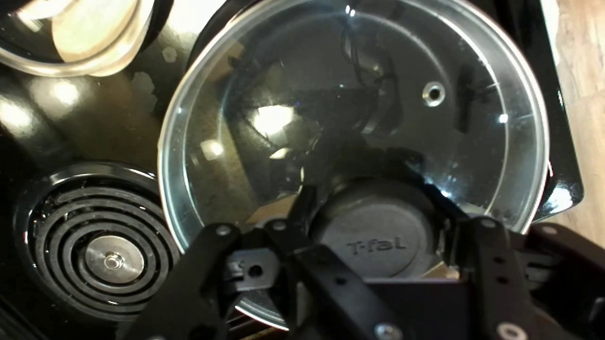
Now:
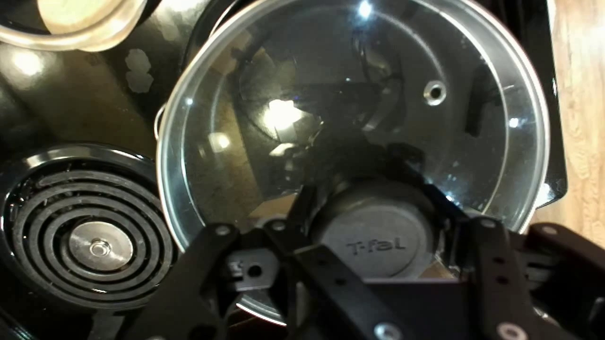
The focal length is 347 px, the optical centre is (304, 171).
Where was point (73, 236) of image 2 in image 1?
[89, 249]
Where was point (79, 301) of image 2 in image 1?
[96, 313]
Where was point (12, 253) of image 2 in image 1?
[35, 266]
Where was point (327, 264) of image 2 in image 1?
on the gripper
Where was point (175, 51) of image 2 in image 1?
[176, 72]
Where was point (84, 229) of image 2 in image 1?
[99, 243]
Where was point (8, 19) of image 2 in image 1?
[26, 51]
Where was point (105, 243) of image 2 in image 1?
[118, 257]
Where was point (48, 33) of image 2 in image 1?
[62, 61]
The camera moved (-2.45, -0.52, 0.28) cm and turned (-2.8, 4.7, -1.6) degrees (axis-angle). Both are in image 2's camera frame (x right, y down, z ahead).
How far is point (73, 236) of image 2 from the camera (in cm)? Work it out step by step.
Same point in image 1: (89, 249)
Lens distortion: small
With the camera's turn undone = (89, 249) rotated by (2.8, -4.7, 1.6) degrees = (48, 229)
Disparity in x = 48 - 73 = -25 px
Pixels from centre = 48 - 304 = -256 px
Depth = (focal length * move right - pixels from centre * move ahead) / disparity = (347 * (-2.45) - (-256) * 0.28) / (-25) = (-850.15 - (-71.68)) / (-25) = -778.47 / (-25) = 31.1 cm
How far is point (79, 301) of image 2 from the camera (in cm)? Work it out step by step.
Same point in image 1: (96, 313)
Lens distortion: small
With the camera's turn undone = (96, 313) rotated by (2.8, -4.7, 1.6) degrees = (56, 294)
Disparity in x = 56 - 79 = -23 px
Pixels from centre = 56 - 304 = -248 px
Depth = (focal length * move right - pixels from centre * move ahead) / disparity = (347 * (-2.45) - (-248) * 0.28) / (-23) = (-850.15 - (-69.44)) / (-23) = -780.71 / (-23) = 33.9 cm
